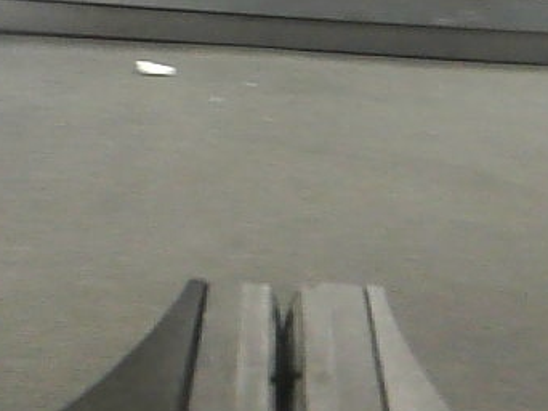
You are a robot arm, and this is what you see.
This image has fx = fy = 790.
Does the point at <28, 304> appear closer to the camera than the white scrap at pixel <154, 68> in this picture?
Yes
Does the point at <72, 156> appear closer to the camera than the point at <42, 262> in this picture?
No
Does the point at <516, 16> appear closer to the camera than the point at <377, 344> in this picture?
No
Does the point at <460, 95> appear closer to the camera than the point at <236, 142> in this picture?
No
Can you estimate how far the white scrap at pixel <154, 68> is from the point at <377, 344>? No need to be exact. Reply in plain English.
roughly 75 cm
